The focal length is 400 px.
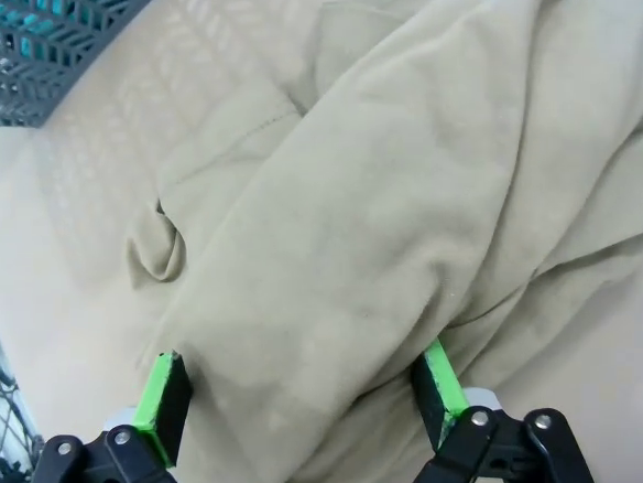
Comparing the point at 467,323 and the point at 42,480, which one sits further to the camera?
the point at 467,323

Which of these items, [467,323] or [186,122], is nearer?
[467,323]

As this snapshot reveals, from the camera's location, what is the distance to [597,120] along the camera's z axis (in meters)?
0.100

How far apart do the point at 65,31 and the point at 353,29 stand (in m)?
0.178

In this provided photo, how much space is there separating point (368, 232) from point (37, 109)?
268 millimetres

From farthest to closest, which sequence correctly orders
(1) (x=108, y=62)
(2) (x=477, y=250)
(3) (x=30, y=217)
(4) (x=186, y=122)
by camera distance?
(3) (x=30, y=217) → (1) (x=108, y=62) → (4) (x=186, y=122) → (2) (x=477, y=250)

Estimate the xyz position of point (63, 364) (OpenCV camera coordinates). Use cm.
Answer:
(-19.8, 9.3, 25.2)

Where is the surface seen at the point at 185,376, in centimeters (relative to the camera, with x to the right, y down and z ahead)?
(-4.8, 4.8, 13.1)

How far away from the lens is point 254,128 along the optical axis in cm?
16.0

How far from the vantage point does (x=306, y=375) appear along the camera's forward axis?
0.117 metres

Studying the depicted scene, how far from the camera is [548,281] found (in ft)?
0.439

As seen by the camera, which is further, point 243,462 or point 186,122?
point 186,122

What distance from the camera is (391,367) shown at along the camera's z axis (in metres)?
0.119

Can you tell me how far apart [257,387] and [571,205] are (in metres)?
0.117

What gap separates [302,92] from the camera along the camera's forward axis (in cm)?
17.8

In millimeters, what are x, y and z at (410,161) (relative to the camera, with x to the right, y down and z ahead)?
(26, -24, 115)

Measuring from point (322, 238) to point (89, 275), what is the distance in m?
0.192

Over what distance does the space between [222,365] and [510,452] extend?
93 millimetres

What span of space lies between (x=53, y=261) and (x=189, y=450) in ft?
0.636

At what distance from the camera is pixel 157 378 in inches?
4.51

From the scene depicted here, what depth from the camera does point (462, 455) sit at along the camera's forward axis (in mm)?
79

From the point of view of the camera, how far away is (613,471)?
135 mm

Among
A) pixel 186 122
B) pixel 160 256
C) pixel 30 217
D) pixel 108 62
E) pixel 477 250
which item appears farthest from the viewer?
pixel 30 217
